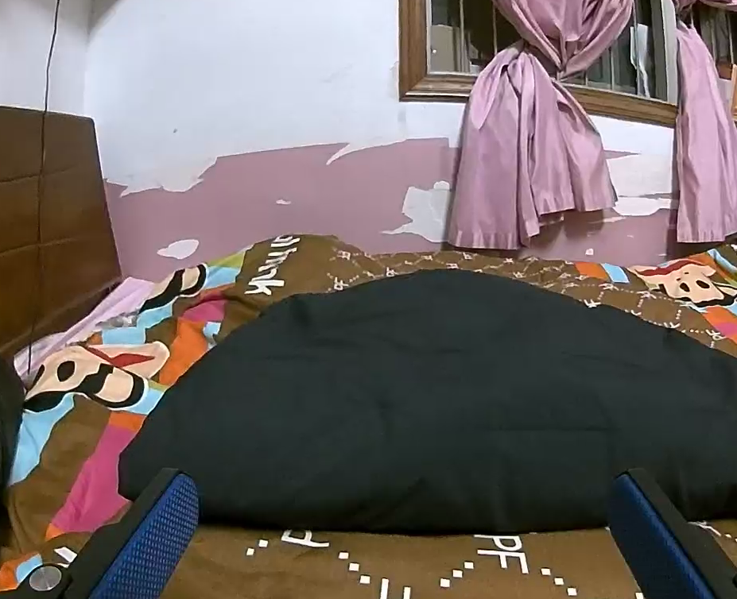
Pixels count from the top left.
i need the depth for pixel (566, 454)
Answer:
0.237 m
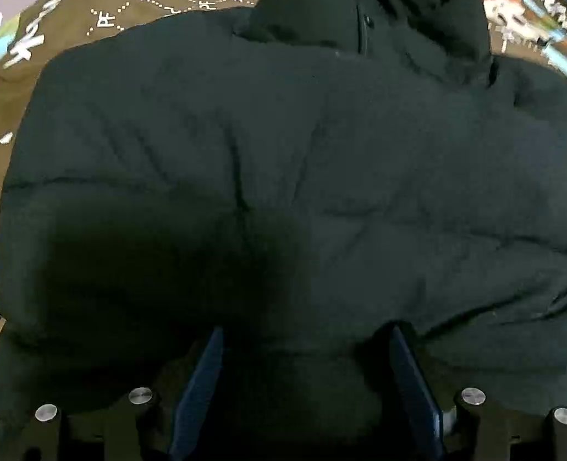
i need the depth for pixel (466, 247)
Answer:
0.119 m
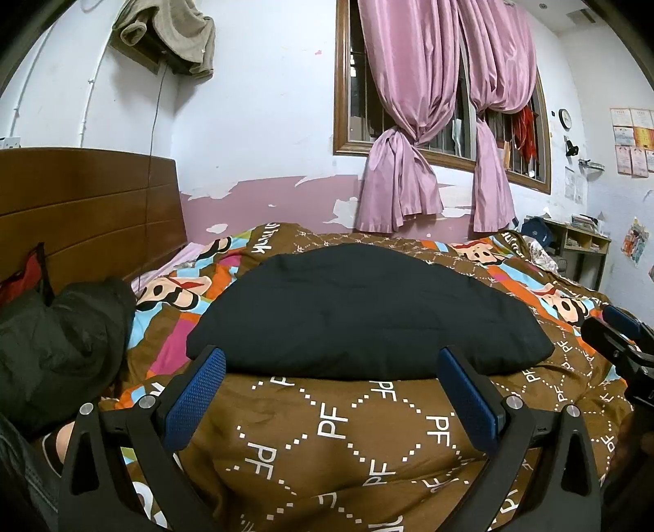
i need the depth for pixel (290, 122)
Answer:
1.146 m
